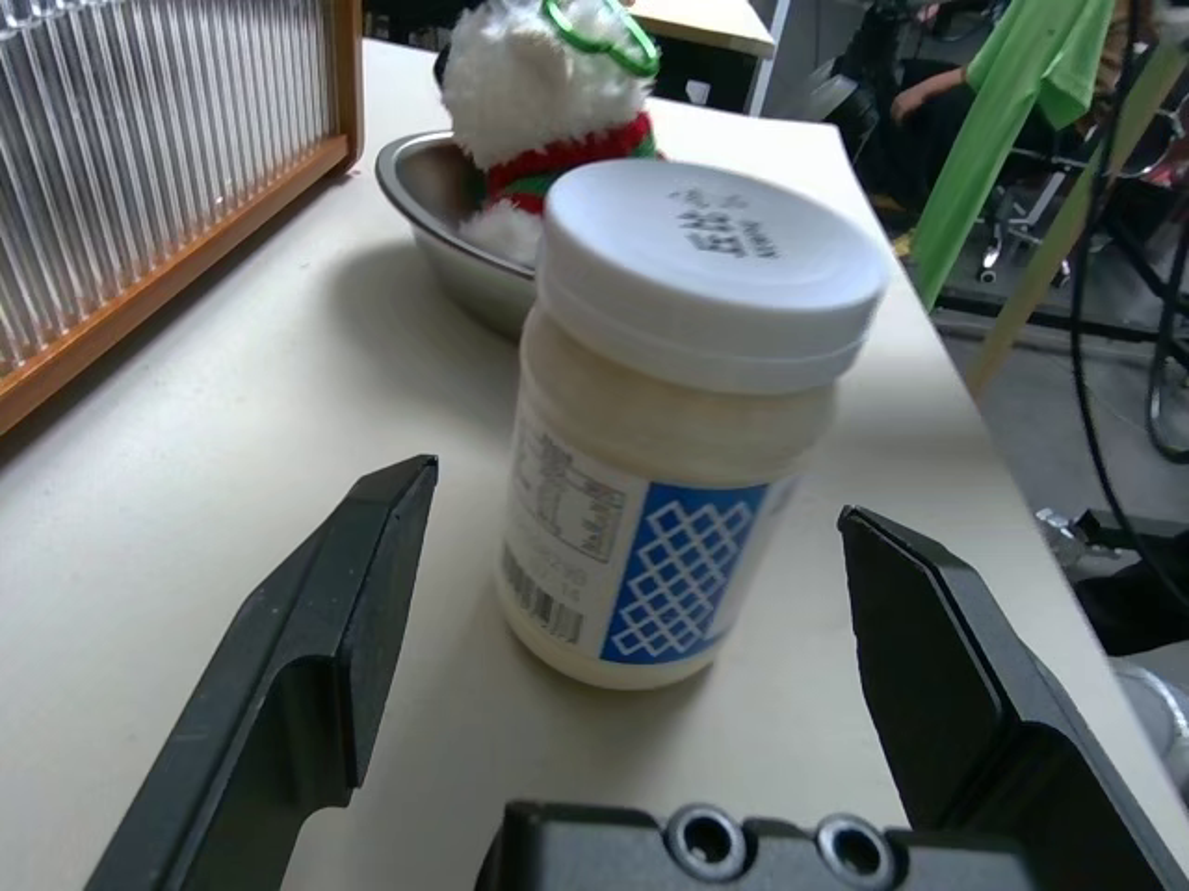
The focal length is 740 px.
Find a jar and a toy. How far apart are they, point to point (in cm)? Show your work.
Jar: pixel (708, 297), depth ≈ 11.8 cm
Toy: pixel (547, 82), depth ≈ 26.6 cm
Difference across the image ≈ 11.5 cm
Depth difference = 26.6 - 11.8 = 14.8 cm
Straight-line distance = sqrt(difference across the image^2 + depth difference^2) = sqrt(11.5^2 + 14.8^2) = 18.7 cm
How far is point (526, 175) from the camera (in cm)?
29.3
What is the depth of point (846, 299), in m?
0.124
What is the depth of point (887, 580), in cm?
9.6
